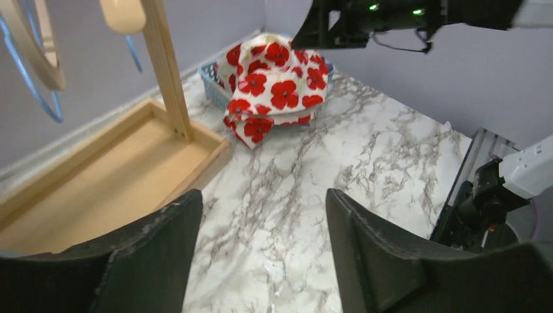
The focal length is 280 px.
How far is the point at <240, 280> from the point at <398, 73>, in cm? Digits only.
69.2
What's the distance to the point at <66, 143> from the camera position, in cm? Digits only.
61.9
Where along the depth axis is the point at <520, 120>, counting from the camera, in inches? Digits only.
27.3
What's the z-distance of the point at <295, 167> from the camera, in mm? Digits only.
627
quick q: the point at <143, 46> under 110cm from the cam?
yes
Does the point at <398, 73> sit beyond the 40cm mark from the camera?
yes
